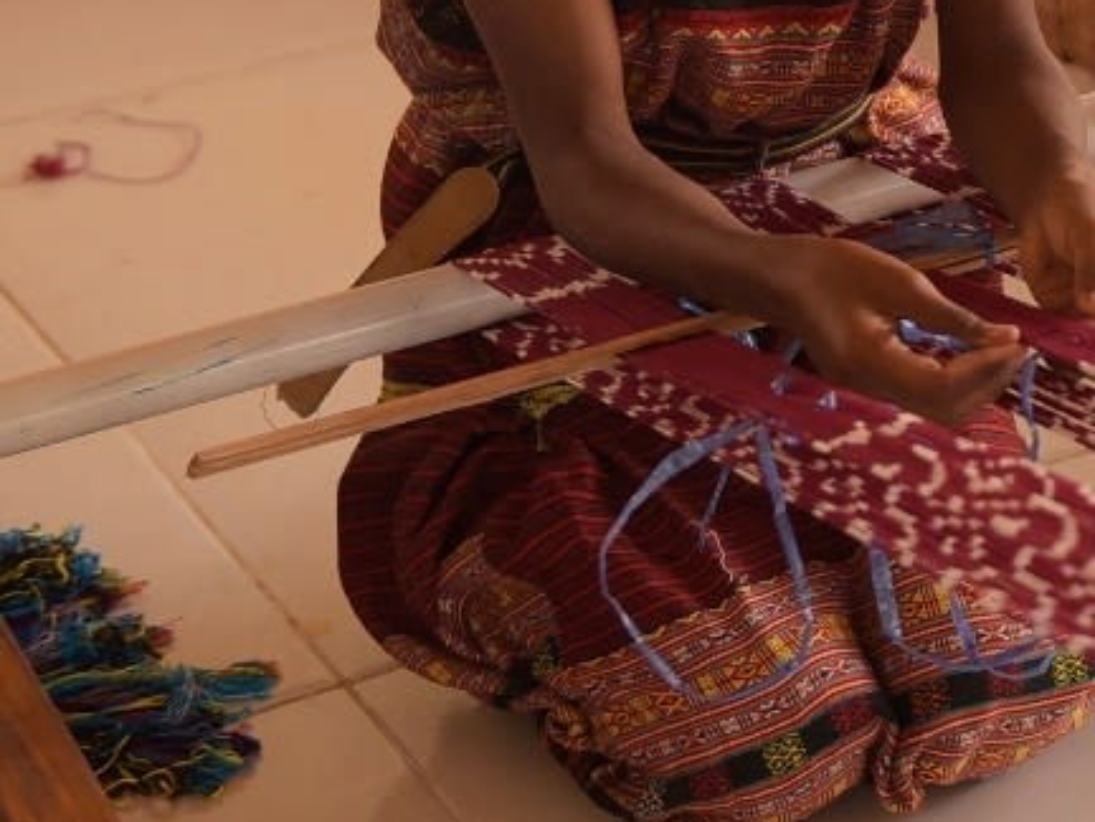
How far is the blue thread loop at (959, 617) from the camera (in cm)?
164.2
